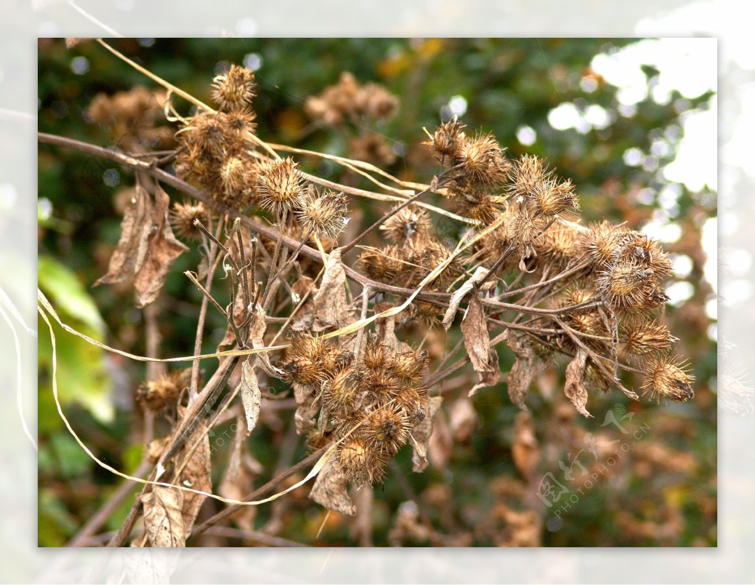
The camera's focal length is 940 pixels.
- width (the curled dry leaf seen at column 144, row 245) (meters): 0.031
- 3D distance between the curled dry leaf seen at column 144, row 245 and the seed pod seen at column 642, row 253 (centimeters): 21.4
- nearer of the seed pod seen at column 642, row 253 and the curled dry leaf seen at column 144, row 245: seed pod
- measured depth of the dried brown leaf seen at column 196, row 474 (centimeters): 39.5
